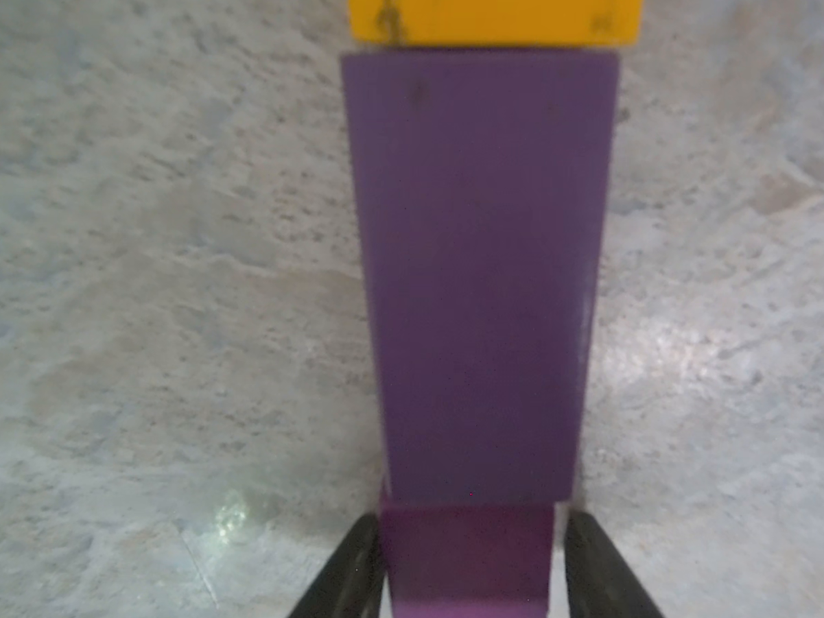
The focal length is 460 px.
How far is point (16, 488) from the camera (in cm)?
8.7
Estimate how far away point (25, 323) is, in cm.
7.3
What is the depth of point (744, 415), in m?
0.083
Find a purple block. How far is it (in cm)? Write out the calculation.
Pixel: (467, 558)
Edge pixels: (388, 579), (548, 585)
Span in pixels = √((548 − 388)² + (585 − 579)²) = 160 px
True span ≈ 2.8 cm
Depth = focal length × true span / span in pixels = 460 × 2.8 / 160 = 8.1 cm
